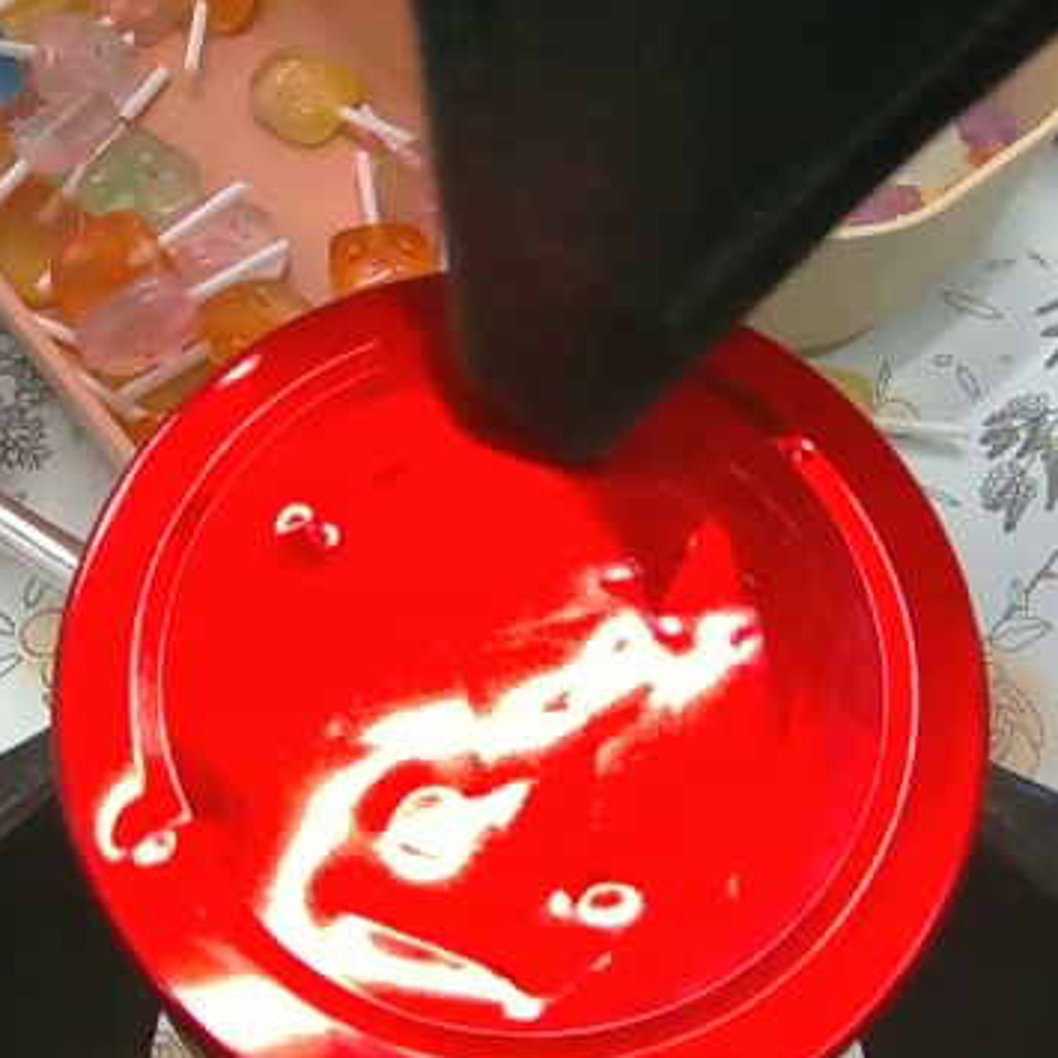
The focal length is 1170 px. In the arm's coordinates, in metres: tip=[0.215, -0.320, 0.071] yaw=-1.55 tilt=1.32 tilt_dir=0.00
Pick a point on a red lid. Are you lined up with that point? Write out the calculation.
Red lid: pixel (523, 800)
Where the gripper would land if lowered straight down: (505, 697)
Gap right in the image ≈ -0.003 m
Gap up in the image ≈ -0.029 m
Image right, in the arm's axes = (cos(yaw), sin(yaw)) = (cos(-1.55), sin(-1.55)) = (0.021, -1.000)
Image up, in the arm's axes = (-sin(yaw), cos(yaw)) = (1.000, 0.021)
Move = gap right × image right + gap up × image up = -0.003 × (0.021, -1.000) + (-0.029) × (1.000, 0.021) = (-0.029, 0.002) m
New position = tip + move = (0.215, -0.320) + (-0.029, 0.002) = (0.186, -0.318) m
Distance to move = √((-0.029)² + 0.002²) = 0.029 m
Lined up (within 0.02 m)? 0.029 ≥ 0.02, so no
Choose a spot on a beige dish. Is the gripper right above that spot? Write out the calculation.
Beige dish: pixel (868, 275)
Where the gripper would land if lowered straight down: (505, 697)
Gap right in the image ≈ 0.068 m
Gap up in the image ≈ 0.091 m
Image right, in the arm's axes = (cos(yaw), sin(yaw)) = (cos(-1.55), sin(-1.55)) = (0.021, -1.000)
Image up, in the arm's axes = (-sin(yaw), cos(yaw)) = (1.000, 0.021)
Move = gap right × image right + gap up × image up = 0.068 × (0.021, -1.000) + 0.091 × (1.000, 0.021) = (0.092, -0.066) m
New position = tip + move = (0.215, -0.320) + (0.092, -0.066) = (0.307, -0.386) m
Distance to move = √(0.092² + (-0.066)²) = 0.113 m
Lined up (within 0.02 m)? 0.113 ≥ 0.02, so no
